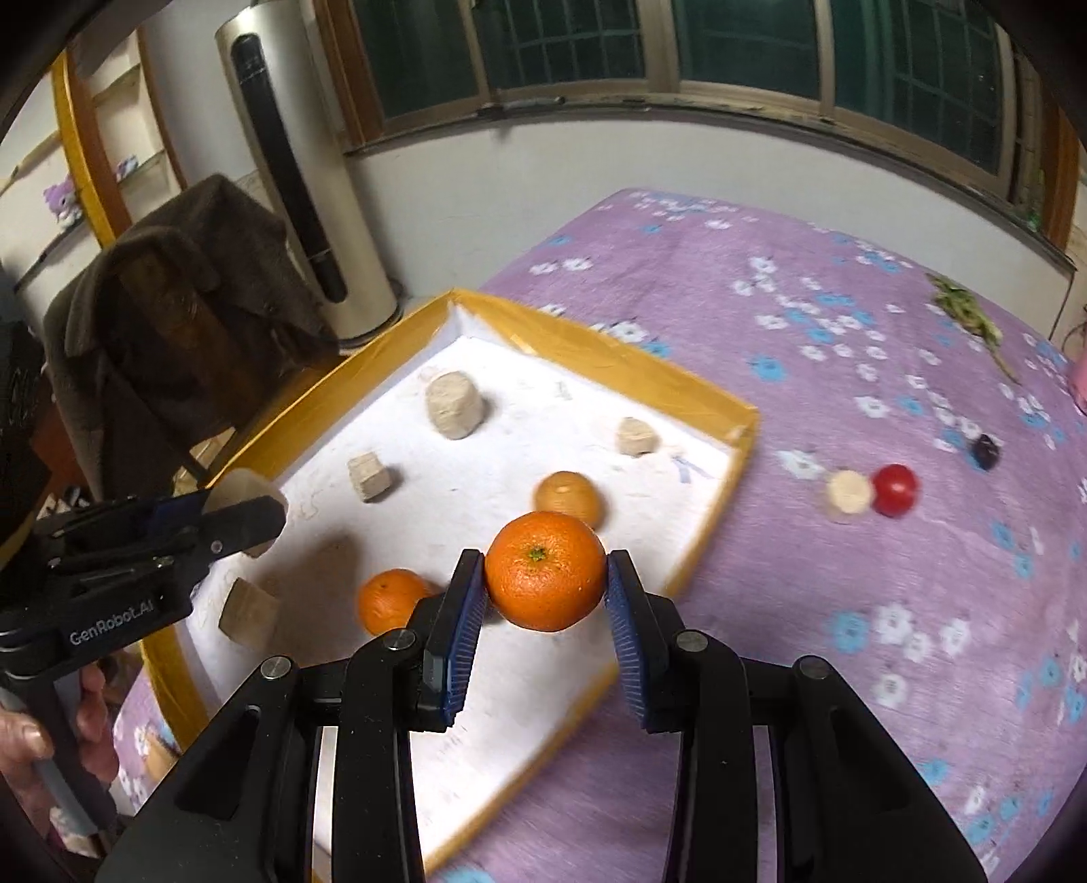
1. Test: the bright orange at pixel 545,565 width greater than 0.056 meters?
No
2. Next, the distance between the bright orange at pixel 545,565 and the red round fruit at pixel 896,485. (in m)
0.197 meters
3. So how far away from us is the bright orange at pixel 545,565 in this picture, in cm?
10.4 centimeters
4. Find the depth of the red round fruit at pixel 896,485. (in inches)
6.4 inches
